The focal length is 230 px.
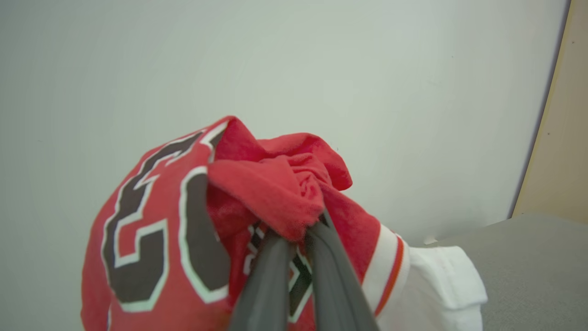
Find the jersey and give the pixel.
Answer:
(161,238)

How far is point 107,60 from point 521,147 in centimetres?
184.4

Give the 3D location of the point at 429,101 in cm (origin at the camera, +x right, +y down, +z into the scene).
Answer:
(50.0, -20.9, 80.4)

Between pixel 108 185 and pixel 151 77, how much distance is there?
0.241 m

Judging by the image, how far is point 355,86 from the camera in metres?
0.656

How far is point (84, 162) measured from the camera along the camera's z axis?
0.433 meters

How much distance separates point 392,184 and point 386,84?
35.5 centimetres

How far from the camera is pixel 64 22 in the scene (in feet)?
1.221

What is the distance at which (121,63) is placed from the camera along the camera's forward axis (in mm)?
422

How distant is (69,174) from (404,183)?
3.149 feet

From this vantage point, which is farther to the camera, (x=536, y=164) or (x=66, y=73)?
(x=536, y=164)

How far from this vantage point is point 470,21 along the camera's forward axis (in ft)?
2.594

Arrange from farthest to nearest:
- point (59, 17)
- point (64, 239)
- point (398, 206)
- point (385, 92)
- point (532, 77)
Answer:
1. point (532, 77)
2. point (398, 206)
3. point (385, 92)
4. point (64, 239)
5. point (59, 17)

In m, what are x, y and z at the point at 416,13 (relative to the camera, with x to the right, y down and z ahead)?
(0.390, -0.453, 0.680)

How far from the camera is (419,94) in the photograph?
2.537 ft

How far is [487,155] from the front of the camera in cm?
107.2

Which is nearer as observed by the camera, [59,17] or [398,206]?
[59,17]

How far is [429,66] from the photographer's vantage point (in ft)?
2.497
